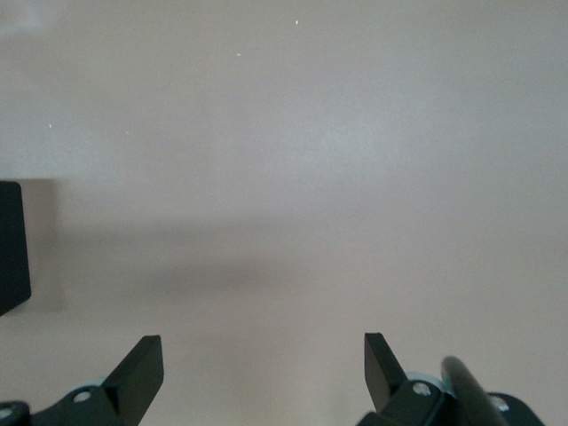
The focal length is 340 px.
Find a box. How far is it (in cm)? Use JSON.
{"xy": [11, 249], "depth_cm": 58.8}
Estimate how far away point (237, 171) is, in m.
0.617
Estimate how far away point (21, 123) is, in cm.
61.1
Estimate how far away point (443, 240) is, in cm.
62.6
